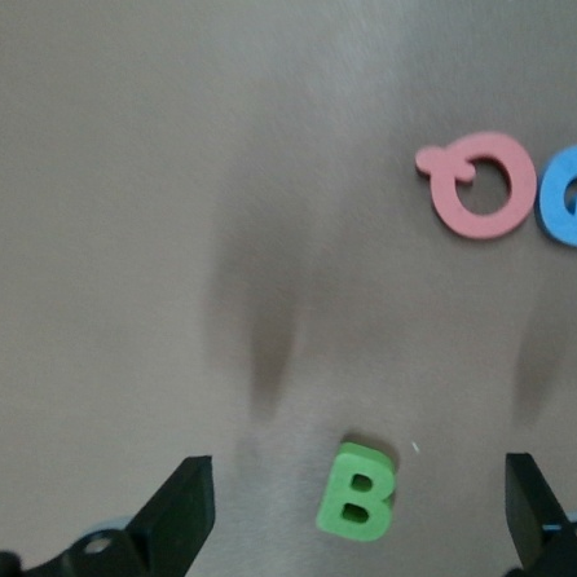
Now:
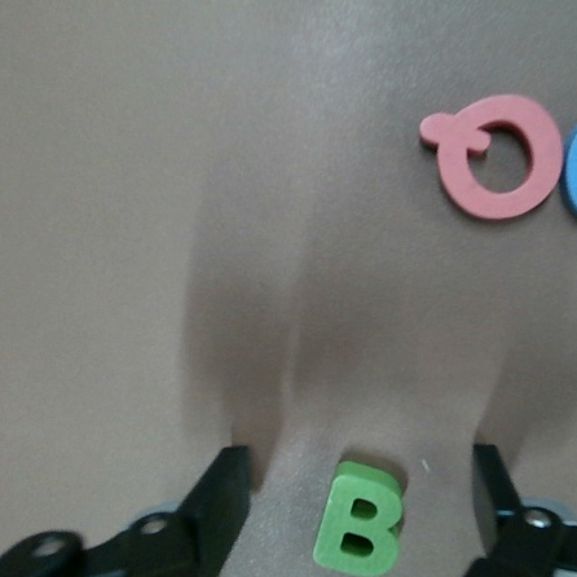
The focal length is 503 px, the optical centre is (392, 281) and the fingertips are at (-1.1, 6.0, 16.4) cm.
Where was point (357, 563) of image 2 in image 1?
[355, 529]
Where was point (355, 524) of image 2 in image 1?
[353, 496]
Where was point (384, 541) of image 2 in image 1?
[379, 511]
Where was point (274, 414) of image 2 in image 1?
[284, 400]
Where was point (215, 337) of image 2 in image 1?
[232, 331]
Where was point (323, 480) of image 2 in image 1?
[327, 458]
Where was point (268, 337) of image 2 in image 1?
[280, 332]
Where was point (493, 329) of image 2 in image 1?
[477, 331]
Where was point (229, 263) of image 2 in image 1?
[247, 268]
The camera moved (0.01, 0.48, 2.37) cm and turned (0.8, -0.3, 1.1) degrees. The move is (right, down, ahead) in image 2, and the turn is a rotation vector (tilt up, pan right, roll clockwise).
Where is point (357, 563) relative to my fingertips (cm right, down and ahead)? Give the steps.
Same point in image 1: (355, 529)
Lens distortion: small
Corrected for the turn = (355, 529) rotated by (-0.8, 0.3, -1.1) degrees = (362, 538)
Parallax in y = 538 − 563 = -25 px
Pixels from centre = 538 − 281 = 257 px
Depth = (focal length × move down − pixels from centre × move ahead) ÷ parallax = (503 × 0.48 − 257 × 2.37) ÷ (-25) = (241.44 − 609.09) ÷ (-25) = -367.65 ÷ (-25) = 14.7 cm
Right of the camera = (x − centre x) × depth ÷ focal length = (357 − 392) × 14.7 ÷ 503 = -1.0 cm
Down from the camera = (y − centre y) × depth ÷ focal length = (563 − 281) × 14.7 ÷ 503 = 8.2 cm
From the fingertips = (right, down, depth) − fingertips = (-1.0, 8.2, 14.7) − (-1.1, 6.0, 16.4) = (0.1, 2.2, -1.7) cm
Would closing now pinch that exact spot? no
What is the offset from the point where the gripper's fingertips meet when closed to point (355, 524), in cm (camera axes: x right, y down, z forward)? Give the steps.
Same point in image 1: (353, 496)
Lens distortion: small
Corrected for the turn = (353, 496) rotated by (-0.8, 0.3, -1.1) degrees = (360, 505)
Parallax in y = 505 − 524 = -19 px
Pixels from centre = 505 − 281 = 224 px
Depth = (focal length × move down − pixels from centre × move ahead) ÷ parallax = (503 × 0.48 − 224 × 2.37) ÷ (-19) = (241.44 − 530.88) ÷ (-19) = -289.44 ÷ (-19) = 15.2 cm
Right of the camera = (x − centre x) × depth ÷ focal length = (355 − 392) × 15.2 ÷ 503 = -1.1 cm
Down from the camera = (y − centre y) × depth ÷ focal length = (524 − 281) × 15.2 ÷ 503 = 7.3 cm
From the fingertips = (right, down, depth) − fingertips = (-1.1, 7.3, 15.2) − (-1.1, 6.0, 16.4) = (0.0, 1.3, -1.2) cm
Would closing now pinch that exact spot? maybe
